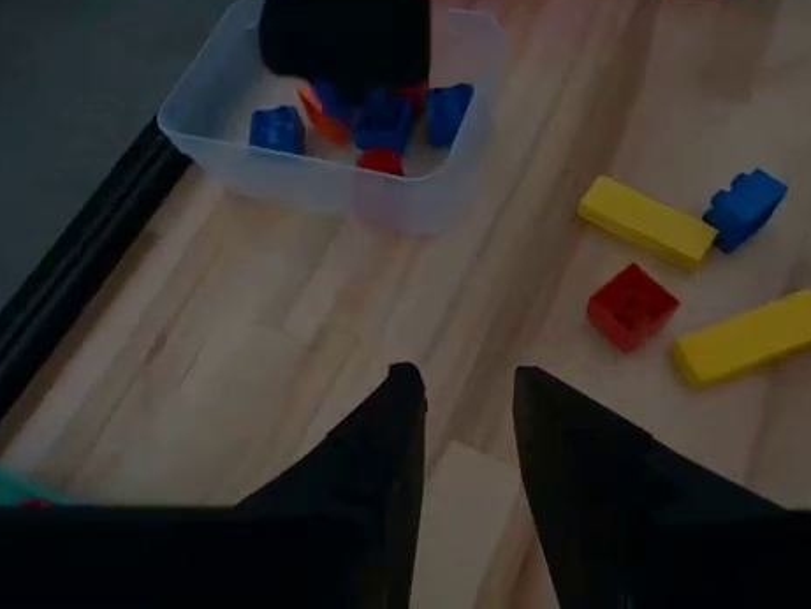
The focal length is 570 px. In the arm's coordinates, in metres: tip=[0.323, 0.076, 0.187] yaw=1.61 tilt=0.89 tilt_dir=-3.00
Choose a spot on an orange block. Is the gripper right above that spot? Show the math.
Orange block: pixel (333, 131)
Where the gripper would land: (501, 537)
Gap right in the picture ≈ -0.093 m
Gap up in the picture ≈ 0.253 m
Picture right, in the arm's axes = (cos(yaw), sin(yaw)) = (cos(1.61), sin(1.61)) = (-0.039, 0.999)
Picture up, in the arm's axes = (-sin(yaw), cos(yaw)) = (-0.999, -0.039)
Move = gap right × picture right + gap up × picture up = -0.093 × (-0.039, 0.999) + 0.253 × (-0.999, -0.039) = (-0.249, -0.103) m
New position = tip + move = (0.323, 0.076) + (-0.249, -0.103) = (0.074, -0.027) m
Length of the move = √((-0.249)² + (-0.103)²) = 0.269 m
Lined up (within 0.02 m)? 0.269 ≥ 0.02, so no
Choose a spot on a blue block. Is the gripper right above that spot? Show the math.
Blue block: pixel (743, 206)
Where the gripper would land: (501, 537)
Gap right in the picture ≈ 0.135 m
Gap up in the picture ≈ 0.148 m
Picture right, in the arm's axes = (cos(yaw), sin(yaw)) = (cos(1.61), sin(1.61)) = (-0.039, 0.999)
Picture up, in the arm's axes = (-sin(yaw), cos(yaw)) = (-0.999, -0.039)
Move = gap right × picture right + gap up × picture up = 0.135 × (-0.039, 0.999) + 0.148 × (-0.999, -0.039) = (-0.153, 0.129) m
New position = tip + move = (0.323, 0.076) + (-0.153, 0.129) = (0.170, 0.205) m
Length of the move = √((-0.153)² + 0.129²) = 0.200 m
Lined up (within 0.02 m)? 0.200 ≥ 0.02, so no
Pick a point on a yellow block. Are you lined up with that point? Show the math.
Yellow block: pixel (790, 324)
Where the gripper would land: (501, 537)
Gap right in the picture ≈ 0.148 m
Gap up in the picture ≈ 0.089 m
Picture right, in the arm's axes = (cos(yaw), sin(yaw)) = (cos(1.61), sin(1.61)) = (-0.039, 0.999)
Picture up, in the arm's axes = (-sin(yaw), cos(yaw)) = (-0.999, -0.039)
Move = gap right × picture right + gap up × picture up = 0.148 × (-0.039, 0.999) + 0.089 × (-0.999, -0.039) = (-0.095, 0.144) m
New position = tip + move = (0.323, 0.076) + (-0.095, 0.144) = (0.228, 0.220) m
Length of the move = √((-0.095)² + 0.144²) = 0.173 m
Lined up (within 0.02 m)? 0.173 ≥ 0.02, so no
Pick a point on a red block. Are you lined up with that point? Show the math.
Red block: pixel (634, 307)
Where the gripper would land: (501, 537)
Gap right in the picture ≈ 0.074 m
Gap up in the picture ≈ 0.102 m
Picture right, in the arm's axes = (cos(yaw), sin(yaw)) = (cos(1.61), sin(1.61)) = (-0.039, 0.999)
Picture up, in the arm's axes = (-sin(yaw), cos(yaw)) = (-0.999, -0.039)
Move = gap right × picture right + gap up × picture up = 0.074 × (-0.039, 0.999) + 0.102 × (-0.999, -0.039) = (-0.105, 0.070) m
New position = tip + move = (0.323, 0.076) + (-0.105, 0.070) = (0.218, 0.146) m
Length of the move = √((-0.105)² + 0.070²) = 0.126 m
Lined up (within 0.02 m)? 0.126 ≥ 0.02, so no
